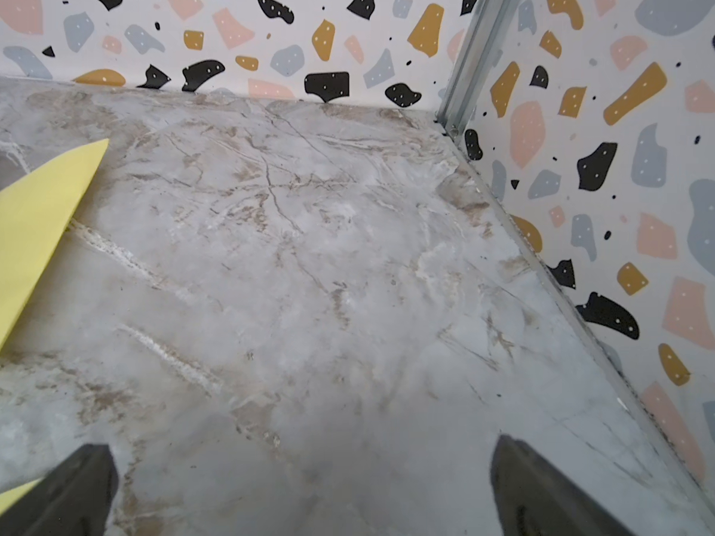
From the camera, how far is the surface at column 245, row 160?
14 inches.
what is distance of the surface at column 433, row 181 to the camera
15 inches.
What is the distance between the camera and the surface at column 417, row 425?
9 inches.
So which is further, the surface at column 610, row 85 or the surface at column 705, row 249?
The surface at column 610, row 85.
